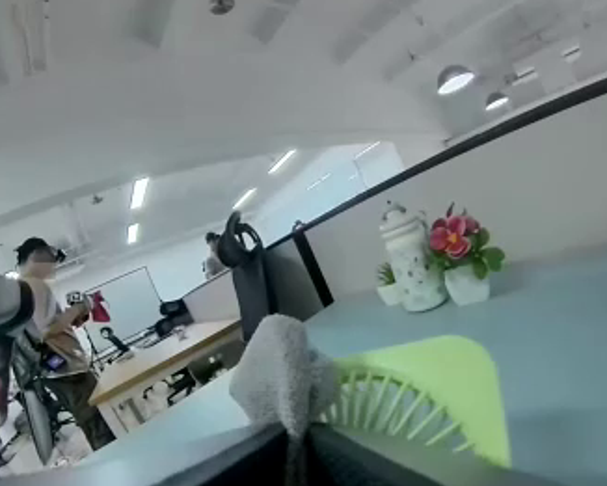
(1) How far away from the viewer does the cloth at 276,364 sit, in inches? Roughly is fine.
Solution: 4 in
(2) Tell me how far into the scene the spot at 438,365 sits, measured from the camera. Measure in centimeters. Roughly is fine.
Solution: 10 cm
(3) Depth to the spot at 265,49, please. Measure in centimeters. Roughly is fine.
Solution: 315 cm
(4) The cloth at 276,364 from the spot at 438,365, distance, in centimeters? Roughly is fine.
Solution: 7 cm
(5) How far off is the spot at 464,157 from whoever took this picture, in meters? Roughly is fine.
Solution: 0.49 m
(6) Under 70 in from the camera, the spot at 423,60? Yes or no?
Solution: No
